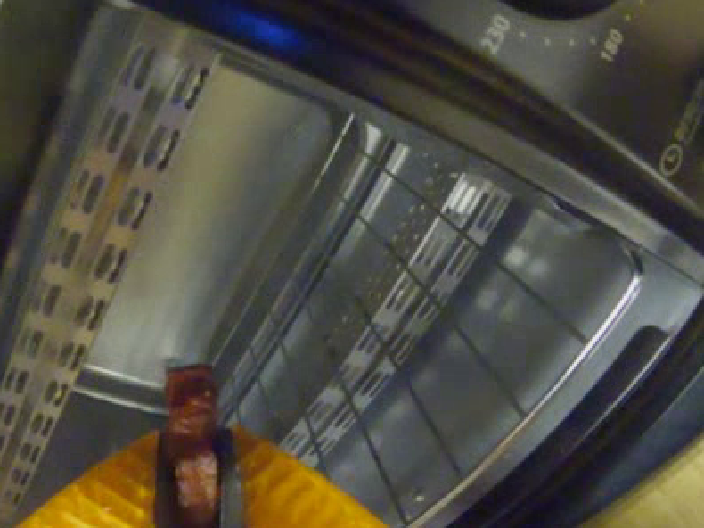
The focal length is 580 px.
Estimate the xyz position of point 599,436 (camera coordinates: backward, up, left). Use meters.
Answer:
(-0.139, -0.054, -0.070)

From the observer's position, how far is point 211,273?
12.73 inches

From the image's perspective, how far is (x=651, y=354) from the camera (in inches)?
5.15

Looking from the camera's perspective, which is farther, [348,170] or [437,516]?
[348,170]

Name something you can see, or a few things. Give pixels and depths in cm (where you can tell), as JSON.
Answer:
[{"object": "orange ridged wedge", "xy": [307, 525], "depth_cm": 10.3}, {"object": "wire rack", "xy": [469, 320]}]

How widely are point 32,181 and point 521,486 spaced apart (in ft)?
0.50

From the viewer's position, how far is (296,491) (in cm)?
11.5

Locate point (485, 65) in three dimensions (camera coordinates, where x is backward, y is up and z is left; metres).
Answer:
(-0.071, 0.029, -0.019)

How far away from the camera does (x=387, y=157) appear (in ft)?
0.85

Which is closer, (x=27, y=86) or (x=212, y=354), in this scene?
(x=27, y=86)

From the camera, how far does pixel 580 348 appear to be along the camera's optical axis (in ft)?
0.48

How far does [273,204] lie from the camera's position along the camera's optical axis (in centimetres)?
31.4

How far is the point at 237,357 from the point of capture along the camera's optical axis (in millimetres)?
315

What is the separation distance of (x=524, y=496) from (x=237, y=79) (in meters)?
0.25

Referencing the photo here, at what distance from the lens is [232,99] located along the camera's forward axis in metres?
0.28

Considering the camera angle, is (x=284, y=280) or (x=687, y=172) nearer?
(x=687, y=172)

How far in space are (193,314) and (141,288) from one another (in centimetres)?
3.6

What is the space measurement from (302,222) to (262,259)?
37 mm
